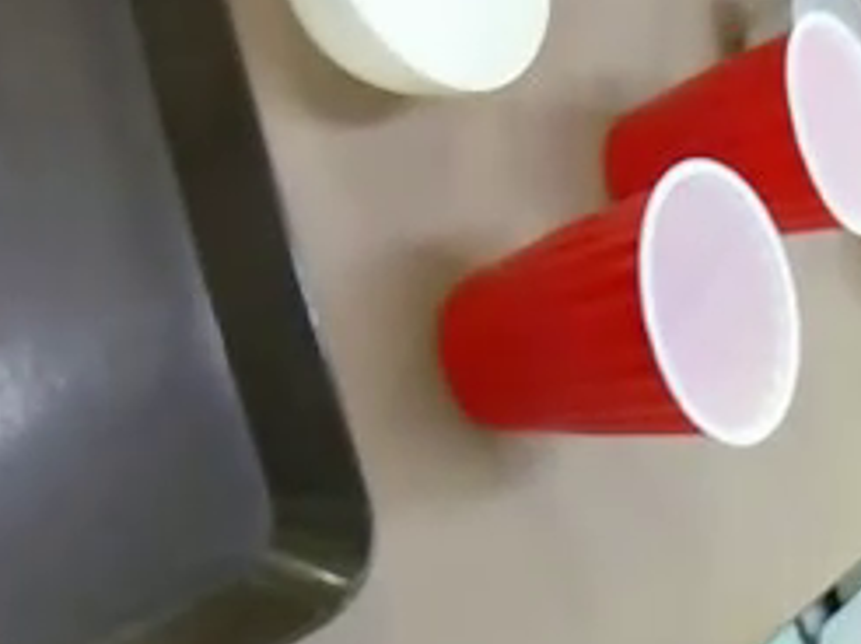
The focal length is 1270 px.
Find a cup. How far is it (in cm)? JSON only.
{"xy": [649, 320], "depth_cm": 39.1}
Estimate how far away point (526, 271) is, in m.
0.437
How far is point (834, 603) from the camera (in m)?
1.009
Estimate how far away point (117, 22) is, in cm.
35.4
